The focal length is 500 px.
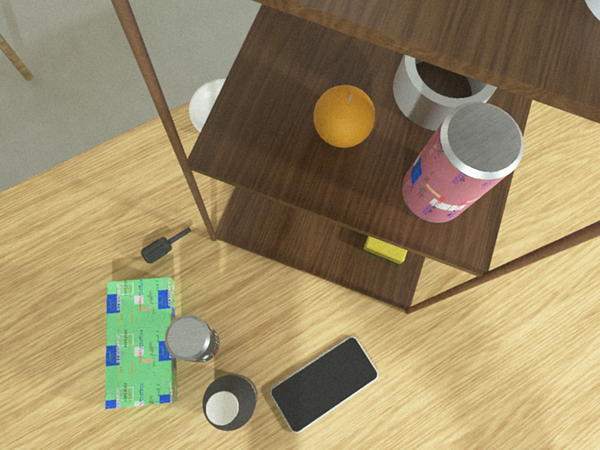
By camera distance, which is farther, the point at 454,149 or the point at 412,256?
the point at 412,256

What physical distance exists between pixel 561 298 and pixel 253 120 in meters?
0.56

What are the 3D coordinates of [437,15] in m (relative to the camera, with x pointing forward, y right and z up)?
(0.229, 0.063, 0.096)

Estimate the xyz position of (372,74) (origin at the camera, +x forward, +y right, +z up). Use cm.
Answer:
(53.3, 7.8, 16.1)

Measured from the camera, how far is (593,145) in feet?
2.78

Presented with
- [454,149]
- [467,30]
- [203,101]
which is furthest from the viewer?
[203,101]

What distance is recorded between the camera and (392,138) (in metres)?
0.51

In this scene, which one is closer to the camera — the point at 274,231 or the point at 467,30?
the point at 467,30

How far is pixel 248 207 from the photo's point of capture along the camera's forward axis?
2.515 ft

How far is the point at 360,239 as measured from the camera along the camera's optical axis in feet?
2.50

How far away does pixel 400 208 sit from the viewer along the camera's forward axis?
0.49m

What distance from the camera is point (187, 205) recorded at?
30.34 inches

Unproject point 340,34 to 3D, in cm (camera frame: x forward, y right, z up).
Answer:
(54.5, 4.5, 20.8)

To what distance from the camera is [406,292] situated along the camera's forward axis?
0.74 meters

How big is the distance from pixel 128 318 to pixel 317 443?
0.31 metres

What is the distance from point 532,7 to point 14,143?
1682 mm

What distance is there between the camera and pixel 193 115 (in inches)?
31.16

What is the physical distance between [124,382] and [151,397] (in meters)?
0.04

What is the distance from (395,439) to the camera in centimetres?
69.4

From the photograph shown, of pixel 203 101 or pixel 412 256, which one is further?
pixel 203 101

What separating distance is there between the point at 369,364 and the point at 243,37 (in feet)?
4.47

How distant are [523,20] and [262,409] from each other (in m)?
0.60

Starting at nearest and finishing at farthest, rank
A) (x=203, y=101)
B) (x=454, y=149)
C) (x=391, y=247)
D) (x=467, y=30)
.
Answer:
(x=467, y=30) < (x=454, y=149) < (x=391, y=247) < (x=203, y=101)
